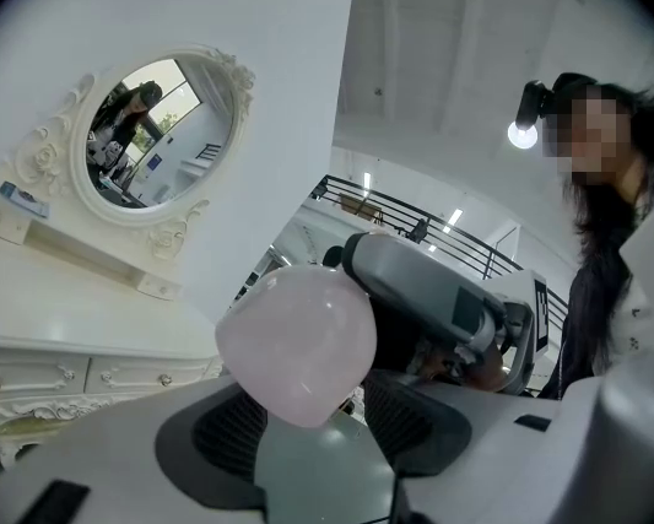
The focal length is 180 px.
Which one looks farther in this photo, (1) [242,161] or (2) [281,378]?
(1) [242,161]

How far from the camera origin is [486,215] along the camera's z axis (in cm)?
399.3

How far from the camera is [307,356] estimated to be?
68 millimetres

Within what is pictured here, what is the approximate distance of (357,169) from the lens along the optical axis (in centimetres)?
519.9

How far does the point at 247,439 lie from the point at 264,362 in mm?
47

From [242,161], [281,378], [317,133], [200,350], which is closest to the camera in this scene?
[281,378]

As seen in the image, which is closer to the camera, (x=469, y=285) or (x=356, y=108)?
(x=469, y=285)

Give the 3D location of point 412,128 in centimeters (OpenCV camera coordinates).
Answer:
(208.3, -332.0, 383.8)

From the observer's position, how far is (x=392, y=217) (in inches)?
139.83

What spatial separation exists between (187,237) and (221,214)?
7.16 inches

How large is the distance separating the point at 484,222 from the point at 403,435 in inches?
234.60

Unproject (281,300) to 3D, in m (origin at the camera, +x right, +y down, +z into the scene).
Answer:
(-0.019, 0.016, 0.074)

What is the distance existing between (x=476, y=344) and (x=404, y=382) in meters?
0.05

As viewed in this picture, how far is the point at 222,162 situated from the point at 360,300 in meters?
0.81

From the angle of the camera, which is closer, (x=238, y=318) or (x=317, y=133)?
(x=238, y=318)

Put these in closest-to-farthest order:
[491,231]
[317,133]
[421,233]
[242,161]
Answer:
1. [242,161]
2. [317,133]
3. [421,233]
4. [491,231]

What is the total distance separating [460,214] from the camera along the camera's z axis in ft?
14.38

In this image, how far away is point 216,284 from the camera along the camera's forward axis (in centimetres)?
91.7

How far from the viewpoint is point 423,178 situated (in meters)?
4.38

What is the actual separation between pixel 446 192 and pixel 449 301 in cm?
553.3

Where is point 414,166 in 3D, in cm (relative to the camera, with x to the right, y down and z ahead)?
(215.6, -242.3, 416.8)

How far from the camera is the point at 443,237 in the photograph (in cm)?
373.2

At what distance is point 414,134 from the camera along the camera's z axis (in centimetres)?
387.4
